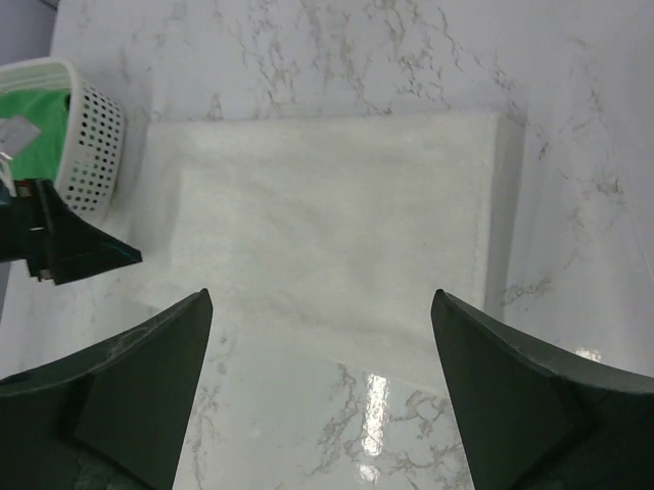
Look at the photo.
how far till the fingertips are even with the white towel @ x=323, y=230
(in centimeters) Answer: 17.9
